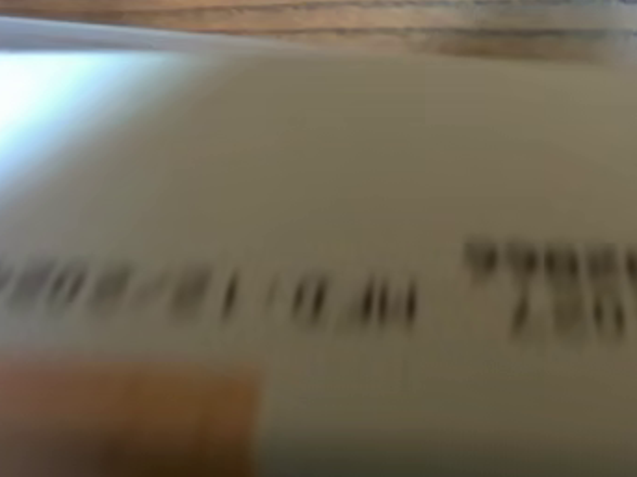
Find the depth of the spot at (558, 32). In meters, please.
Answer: About 0.15 m.
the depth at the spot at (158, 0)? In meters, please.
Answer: About 0.19 m.
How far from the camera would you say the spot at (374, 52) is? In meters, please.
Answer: About 0.17 m.
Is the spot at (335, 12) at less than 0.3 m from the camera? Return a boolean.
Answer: True
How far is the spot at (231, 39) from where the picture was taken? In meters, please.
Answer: About 0.18 m.
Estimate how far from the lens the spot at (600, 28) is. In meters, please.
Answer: About 0.14 m.
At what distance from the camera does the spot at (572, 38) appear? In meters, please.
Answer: About 0.15 m.
